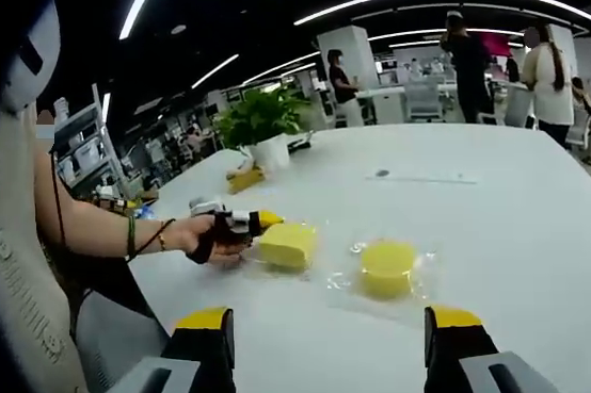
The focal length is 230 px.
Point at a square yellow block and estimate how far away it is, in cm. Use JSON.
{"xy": [288, 243], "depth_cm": 35.6}
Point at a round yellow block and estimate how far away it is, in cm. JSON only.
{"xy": [387, 261], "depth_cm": 28.4}
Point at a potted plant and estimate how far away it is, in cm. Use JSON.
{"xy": [257, 115], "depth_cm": 65.7}
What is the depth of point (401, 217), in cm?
41.6
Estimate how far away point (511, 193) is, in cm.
37.6
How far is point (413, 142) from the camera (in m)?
0.760
